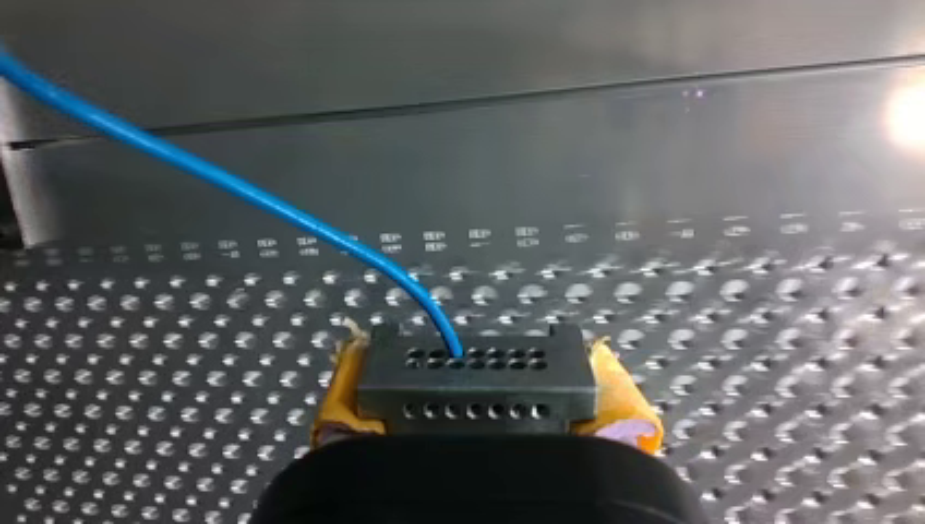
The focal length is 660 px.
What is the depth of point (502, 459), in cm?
8.1
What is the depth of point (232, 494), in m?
0.34
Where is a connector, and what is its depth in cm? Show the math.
Position in the image: (476, 370)
Edge pixels: (358, 378), (592, 378)
Size in pixels = 592 - 358 = 234 px
Physical size ≈ 4.1 cm
Depth = focal length × physical size / size in pixels = 660 × 4.1 / 234 = 11.6 cm
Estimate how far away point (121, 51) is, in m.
0.29
